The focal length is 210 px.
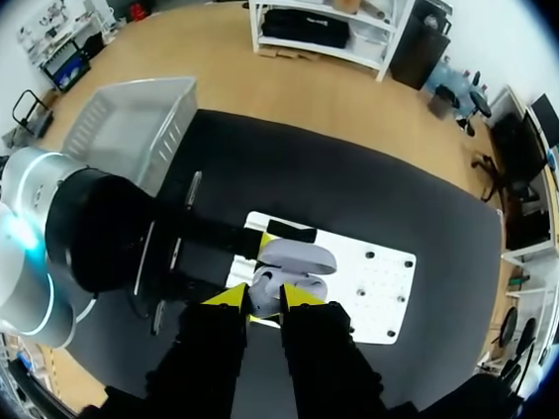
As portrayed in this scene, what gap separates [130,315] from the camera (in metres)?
0.26

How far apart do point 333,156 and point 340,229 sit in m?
0.13

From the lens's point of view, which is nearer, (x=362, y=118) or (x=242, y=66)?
(x=362, y=118)

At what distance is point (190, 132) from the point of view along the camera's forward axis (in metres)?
0.37

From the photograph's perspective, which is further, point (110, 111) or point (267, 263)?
point (110, 111)

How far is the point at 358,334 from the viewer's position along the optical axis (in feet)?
0.88

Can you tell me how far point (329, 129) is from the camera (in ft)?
4.21

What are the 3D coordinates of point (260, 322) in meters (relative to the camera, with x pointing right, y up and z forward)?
(-0.027, -0.167, 0.278)

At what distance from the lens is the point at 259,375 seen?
25.1 cm

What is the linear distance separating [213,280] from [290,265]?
0.681 feet

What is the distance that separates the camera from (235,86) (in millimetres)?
1375

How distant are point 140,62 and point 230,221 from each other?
99.97 inches

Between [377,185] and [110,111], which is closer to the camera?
[377,185]

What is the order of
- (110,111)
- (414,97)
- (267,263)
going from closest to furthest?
(267,263), (110,111), (414,97)

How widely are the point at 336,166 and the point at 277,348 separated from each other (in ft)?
1.03

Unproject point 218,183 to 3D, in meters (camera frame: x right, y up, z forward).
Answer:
(-0.102, 0.043, 0.337)

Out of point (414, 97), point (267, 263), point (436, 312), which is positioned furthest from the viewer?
point (414, 97)

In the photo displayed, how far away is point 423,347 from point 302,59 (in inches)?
78.56

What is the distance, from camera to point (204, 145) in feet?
1.18

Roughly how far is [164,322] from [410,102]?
2.10 metres

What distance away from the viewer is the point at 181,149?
0.36 metres

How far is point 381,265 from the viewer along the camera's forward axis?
11.81 inches

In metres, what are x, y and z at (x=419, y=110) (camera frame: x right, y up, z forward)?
(1.236, 0.868, 1.392)
